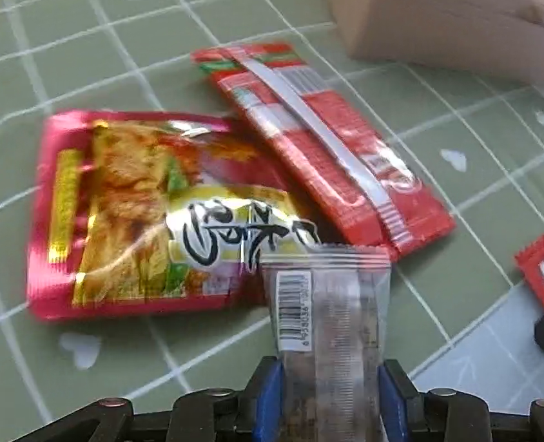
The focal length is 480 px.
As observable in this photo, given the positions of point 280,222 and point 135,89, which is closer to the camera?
point 280,222

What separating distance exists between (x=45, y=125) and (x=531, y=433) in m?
0.23

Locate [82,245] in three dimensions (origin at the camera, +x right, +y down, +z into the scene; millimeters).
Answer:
(-67, 8, 160)

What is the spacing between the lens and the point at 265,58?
0.809 ft

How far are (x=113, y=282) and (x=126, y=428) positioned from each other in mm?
80

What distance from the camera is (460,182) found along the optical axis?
0.785ft

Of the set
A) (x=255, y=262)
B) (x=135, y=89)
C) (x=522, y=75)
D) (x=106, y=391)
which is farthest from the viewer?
(x=522, y=75)

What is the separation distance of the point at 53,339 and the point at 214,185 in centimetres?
8.5

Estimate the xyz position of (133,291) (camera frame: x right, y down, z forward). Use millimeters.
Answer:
(-48, 24, 161)

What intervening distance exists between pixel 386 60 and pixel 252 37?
8.3 centimetres

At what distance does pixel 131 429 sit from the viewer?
0.09m

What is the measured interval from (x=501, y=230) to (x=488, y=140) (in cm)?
6.3

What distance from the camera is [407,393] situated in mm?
105

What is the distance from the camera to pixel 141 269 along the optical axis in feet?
0.53

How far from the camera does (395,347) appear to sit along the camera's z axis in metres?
0.18

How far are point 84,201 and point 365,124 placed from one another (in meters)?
0.14

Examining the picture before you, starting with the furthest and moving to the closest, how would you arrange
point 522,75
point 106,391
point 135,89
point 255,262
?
point 522,75
point 135,89
point 255,262
point 106,391

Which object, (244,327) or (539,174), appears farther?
(539,174)

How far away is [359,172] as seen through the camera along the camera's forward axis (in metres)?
0.21

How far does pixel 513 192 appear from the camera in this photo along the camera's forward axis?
0.800ft

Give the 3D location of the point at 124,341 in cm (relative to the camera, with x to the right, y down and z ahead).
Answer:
(-5.4, 4.3, 16.7)

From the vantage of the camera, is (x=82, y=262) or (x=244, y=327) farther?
(x=244, y=327)

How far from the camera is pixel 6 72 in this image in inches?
8.90
